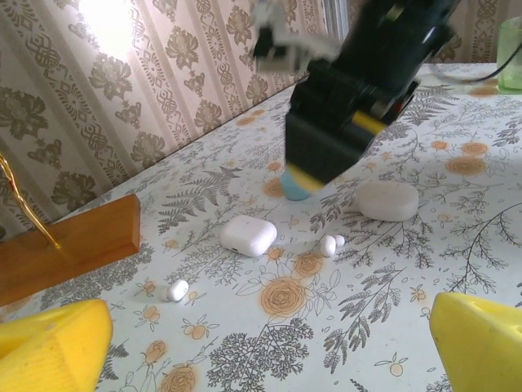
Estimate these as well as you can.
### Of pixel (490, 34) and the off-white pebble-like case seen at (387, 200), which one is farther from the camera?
The farther one is pixel (490, 34).

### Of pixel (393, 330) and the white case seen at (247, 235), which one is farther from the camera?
The farther one is the white case seen at (247, 235).

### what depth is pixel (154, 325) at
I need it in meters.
Pixel (154, 325) sits about 0.288 meters away.

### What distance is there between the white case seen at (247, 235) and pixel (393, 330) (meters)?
They're about 0.157 meters apart.

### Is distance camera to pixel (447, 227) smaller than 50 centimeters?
Yes.

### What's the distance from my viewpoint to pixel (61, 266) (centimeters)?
Maybe 37.0 centimeters.

